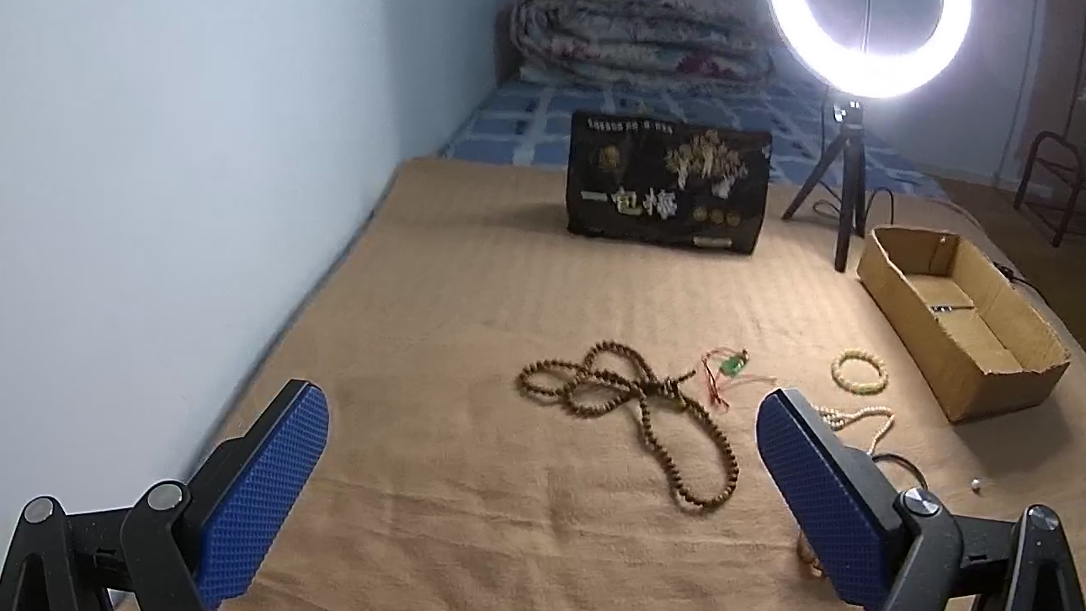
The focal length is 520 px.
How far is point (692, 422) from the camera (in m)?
0.38
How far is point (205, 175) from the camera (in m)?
0.35
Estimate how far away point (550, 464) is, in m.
0.34
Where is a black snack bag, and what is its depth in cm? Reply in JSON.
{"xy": [668, 182], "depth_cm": 58.1}
